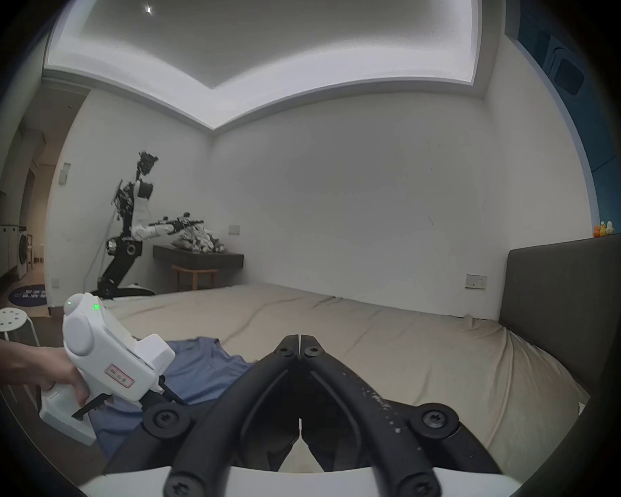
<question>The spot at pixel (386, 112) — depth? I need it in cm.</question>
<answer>About 132.5cm.</answer>
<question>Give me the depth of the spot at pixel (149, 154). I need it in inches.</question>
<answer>It's 44.7in away.</answer>
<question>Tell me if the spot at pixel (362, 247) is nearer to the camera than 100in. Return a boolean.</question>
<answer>True</answer>
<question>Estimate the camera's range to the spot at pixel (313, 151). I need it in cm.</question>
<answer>Maybe 159.8cm.</answer>
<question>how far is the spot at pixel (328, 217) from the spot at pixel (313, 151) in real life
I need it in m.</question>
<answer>It comes to 0.634m.</answer>
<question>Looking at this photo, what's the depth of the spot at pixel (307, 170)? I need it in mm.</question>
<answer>About 1613mm.</answer>
